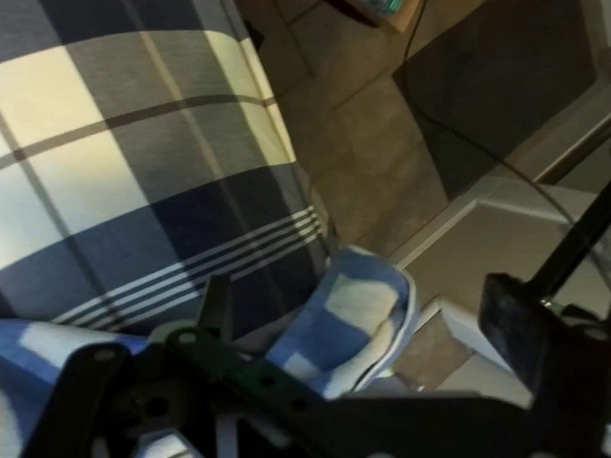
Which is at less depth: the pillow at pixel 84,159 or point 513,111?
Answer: The pillow at pixel 84,159.
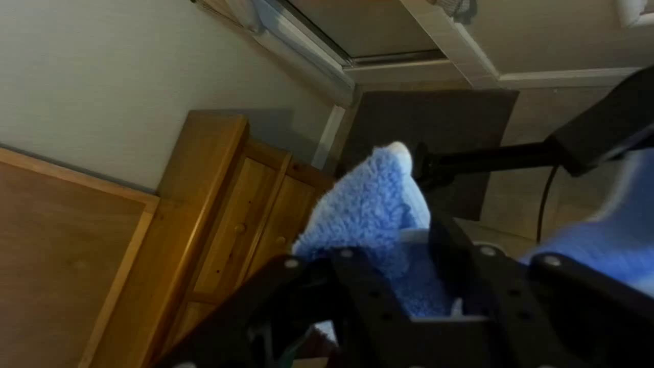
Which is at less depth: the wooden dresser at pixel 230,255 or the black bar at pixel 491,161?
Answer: The black bar.
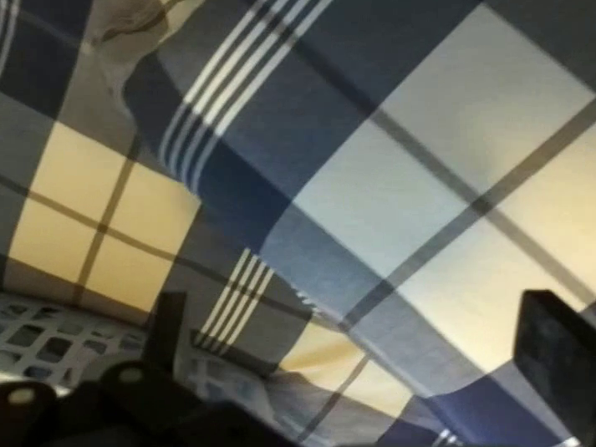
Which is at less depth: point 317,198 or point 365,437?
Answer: Point 317,198.
